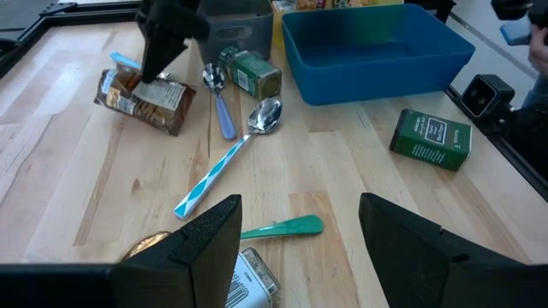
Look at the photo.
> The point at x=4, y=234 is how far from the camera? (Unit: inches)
Approximately 11 inches
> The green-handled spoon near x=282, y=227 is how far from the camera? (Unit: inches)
Approximately 11 inches
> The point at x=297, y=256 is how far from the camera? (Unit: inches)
Approximately 10 inches
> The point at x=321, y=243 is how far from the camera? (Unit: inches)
Approximately 11 inches
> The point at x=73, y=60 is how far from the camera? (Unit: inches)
Approximately 20 inches
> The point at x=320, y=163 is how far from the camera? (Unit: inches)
Approximately 13 inches
